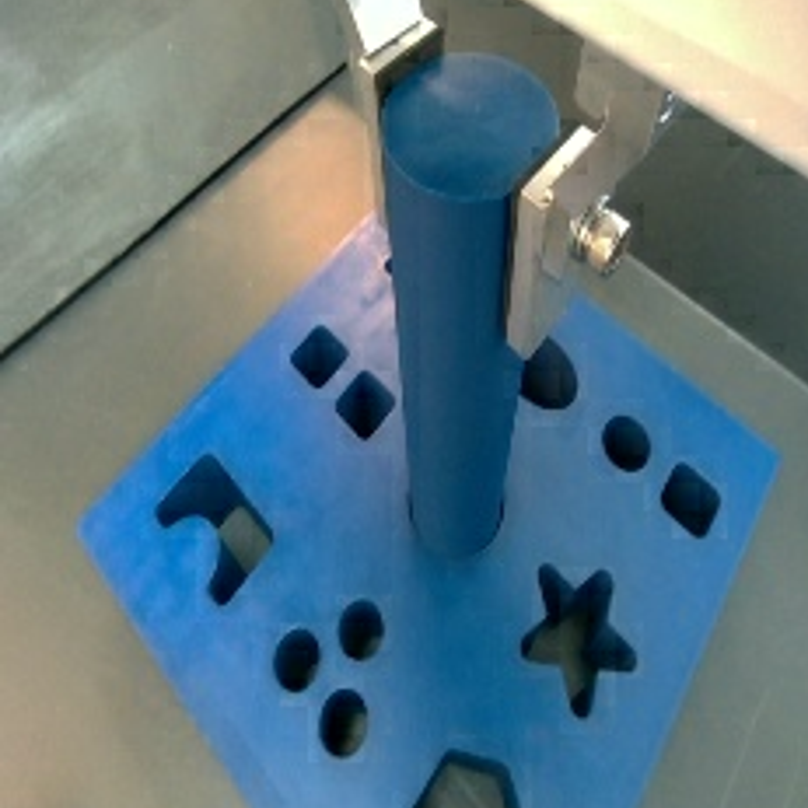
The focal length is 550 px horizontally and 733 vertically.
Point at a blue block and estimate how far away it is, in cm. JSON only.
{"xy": [278, 659], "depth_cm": 21.8}
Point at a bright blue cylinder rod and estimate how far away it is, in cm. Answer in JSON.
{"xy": [463, 134], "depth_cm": 11.7}
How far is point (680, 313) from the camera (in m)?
0.35
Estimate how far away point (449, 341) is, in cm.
13.5
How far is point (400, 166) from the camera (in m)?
0.11
